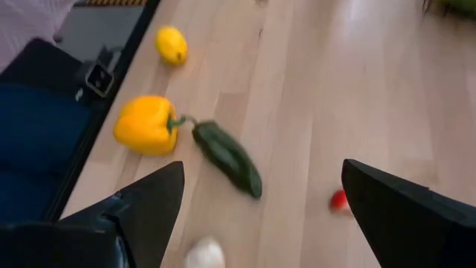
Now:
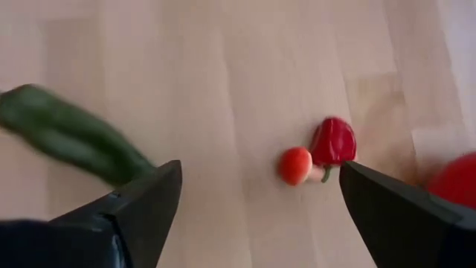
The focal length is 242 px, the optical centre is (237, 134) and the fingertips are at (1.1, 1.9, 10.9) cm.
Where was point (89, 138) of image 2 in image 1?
[231, 151]
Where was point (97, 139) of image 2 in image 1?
[234, 152]
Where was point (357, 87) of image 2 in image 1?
[401, 165]
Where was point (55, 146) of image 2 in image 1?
[215, 150]
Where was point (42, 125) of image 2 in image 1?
[213, 139]
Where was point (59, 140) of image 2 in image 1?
[218, 148]
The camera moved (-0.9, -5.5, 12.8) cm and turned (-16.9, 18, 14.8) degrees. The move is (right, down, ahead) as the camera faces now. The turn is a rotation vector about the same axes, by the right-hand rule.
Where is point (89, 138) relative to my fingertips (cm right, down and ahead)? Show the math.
Same point in image 1: (231, 151)
Lens distortion: small
Corrected for the turn = (231, 151) rotated by (16.9, -18, -14.8) degrees = (146, 89)
Shift in x = 146 − 89 = 57 px
Pixels from centre = 146 − 237 = -91 px
Depth = (focal length × move right − pixels from centre × move ahead) ÷ shift = (242 × (-0.9) − (-91) × 12.8) ÷ 57 = (-217.8 − (-1164.8)) ÷ 57 = 947 ÷ 57 = 16.6 cm
Right of the camera = (x − centre x) × depth ÷ focal length = (89 − 237) × 16.6 ÷ 242 = -10.2 cm
Down from the camera = (y − centre y) × depth ÷ focal length = (138 − 134) × 16.6 ÷ 242 = 0.3 cm
From the fingertips = (right, down, depth) − fingertips = (-10.2, 0.3, 16.6) − (1.1, 1.9, 10.9) = (-11.3, -1.6, 5.7) cm
If I closed now, would that point be between the fingertips? no
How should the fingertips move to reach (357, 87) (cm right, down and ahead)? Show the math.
Same point in image 1: (401, 165)
Lens distortion: small
Corrected for the turn = (401, 165) rotated by (16.9, -18, -14.8) degrees = (304, 65)
Shift in x = 304 − 357 = -53 px
Pixels from centre = 304 − 237 = 67 px
Depth = (focal length × move right − pixels from centre × move ahead) ÷ shift = (242 × (-0.9) − 67 × 12.8) ÷ (-53) = (-217.8 − 857.6) ÷ (-53) = -1075.4 ÷ (-53) = 20.3 cm
Right of the camera = (x − centre x) × depth ÷ focal length = (357 − 237) × 20.3 ÷ 242 = 10.1 cm
Down from the camera = (y − centre y) × depth ÷ focal length = (87 − 134) × 20.3 ÷ 242 = -3.9 cm
From the fingertips = (right, down, depth) − fingertips = (10.1, -3.9, 20.3) − (1.1, 1.9, 10.9) = (9.0, -5.8, 9.4) cm
If I closed now, would that point be between the fingertips? no
